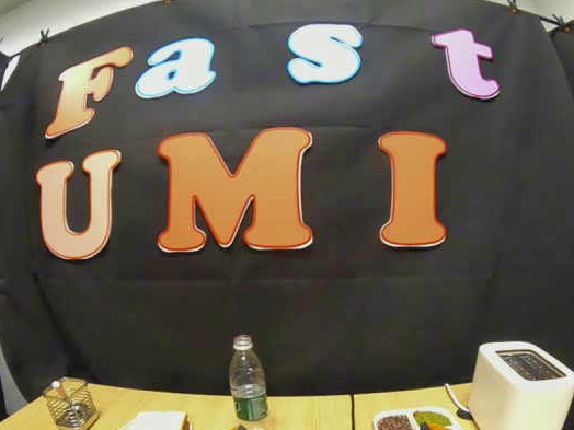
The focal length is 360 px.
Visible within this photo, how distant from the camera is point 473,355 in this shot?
0.709 m

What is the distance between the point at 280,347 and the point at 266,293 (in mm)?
150

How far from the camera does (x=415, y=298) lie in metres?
0.746

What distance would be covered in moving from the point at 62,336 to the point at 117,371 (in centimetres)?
20.9

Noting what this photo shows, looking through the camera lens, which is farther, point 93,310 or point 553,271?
point 93,310

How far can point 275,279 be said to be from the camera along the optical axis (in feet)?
2.568

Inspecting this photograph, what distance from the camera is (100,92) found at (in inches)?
33.49

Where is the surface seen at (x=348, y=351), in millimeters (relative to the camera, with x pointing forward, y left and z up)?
(748, -141, -360)

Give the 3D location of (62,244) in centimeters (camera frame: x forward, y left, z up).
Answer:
(80.3, 60.8, -5.6)

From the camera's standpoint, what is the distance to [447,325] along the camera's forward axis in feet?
2.392

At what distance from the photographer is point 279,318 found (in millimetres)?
773

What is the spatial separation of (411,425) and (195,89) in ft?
3.260

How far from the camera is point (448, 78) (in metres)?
0.804

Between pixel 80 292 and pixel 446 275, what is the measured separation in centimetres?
93.9

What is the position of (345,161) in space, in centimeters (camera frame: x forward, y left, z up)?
(79.8, -13.2, 14.4)

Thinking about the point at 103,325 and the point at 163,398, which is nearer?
the point at 163,398

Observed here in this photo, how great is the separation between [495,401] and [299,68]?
0.928 metres

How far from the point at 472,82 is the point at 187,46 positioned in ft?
2.581

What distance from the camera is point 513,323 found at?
2.311 feet

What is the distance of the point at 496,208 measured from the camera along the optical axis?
0.747 metres

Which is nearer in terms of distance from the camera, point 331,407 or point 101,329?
point 331,407
